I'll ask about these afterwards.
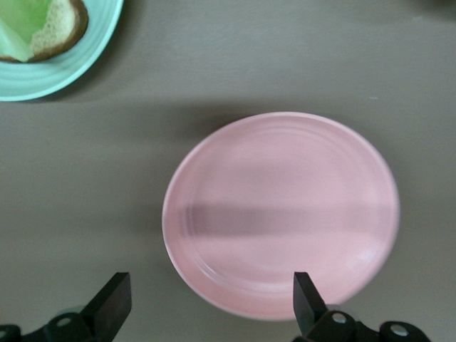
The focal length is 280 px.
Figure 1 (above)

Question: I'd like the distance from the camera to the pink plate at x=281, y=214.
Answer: 25.2 centimetres

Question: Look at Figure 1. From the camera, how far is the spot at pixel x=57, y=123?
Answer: 23.1 centimetres

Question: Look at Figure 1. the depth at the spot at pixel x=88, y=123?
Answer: 23.1 centimetres

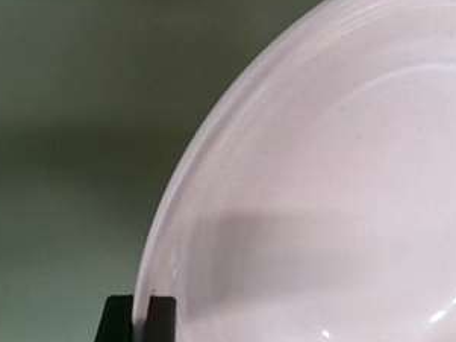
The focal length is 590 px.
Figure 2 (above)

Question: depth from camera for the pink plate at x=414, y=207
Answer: 16.6 centimetres

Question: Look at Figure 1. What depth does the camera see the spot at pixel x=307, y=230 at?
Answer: 25.7 centimetres

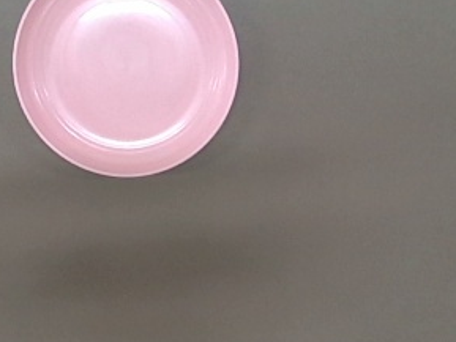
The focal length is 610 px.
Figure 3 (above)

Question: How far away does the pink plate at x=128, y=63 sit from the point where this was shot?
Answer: 54.6 centimetres

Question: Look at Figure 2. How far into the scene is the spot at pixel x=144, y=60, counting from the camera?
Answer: 29.0 centimetres

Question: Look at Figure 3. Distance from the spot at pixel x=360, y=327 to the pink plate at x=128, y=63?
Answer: 35.2 centimetres

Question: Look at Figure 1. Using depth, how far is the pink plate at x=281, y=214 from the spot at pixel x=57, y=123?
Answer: 21.0 centimetres

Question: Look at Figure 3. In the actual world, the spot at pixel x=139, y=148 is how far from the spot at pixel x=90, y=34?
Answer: 11.3 centimetres

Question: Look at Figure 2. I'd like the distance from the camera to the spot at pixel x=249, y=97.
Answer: 13.1 centimetres

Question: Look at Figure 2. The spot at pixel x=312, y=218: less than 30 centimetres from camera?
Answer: yes

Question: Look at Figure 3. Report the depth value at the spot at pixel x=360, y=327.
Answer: 64.2 centimetres

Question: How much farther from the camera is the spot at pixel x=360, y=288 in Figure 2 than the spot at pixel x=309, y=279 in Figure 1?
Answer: 3.5 centimetres

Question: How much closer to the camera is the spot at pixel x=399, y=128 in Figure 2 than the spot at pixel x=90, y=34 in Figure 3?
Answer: 38.2 centimetres

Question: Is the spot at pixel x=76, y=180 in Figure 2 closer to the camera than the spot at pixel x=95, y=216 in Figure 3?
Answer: yes

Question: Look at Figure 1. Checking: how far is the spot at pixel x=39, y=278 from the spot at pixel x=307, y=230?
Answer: 27.6 centimetres

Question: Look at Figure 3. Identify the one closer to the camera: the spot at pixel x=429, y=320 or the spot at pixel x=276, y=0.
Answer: the spot at pixel x=276, y=0

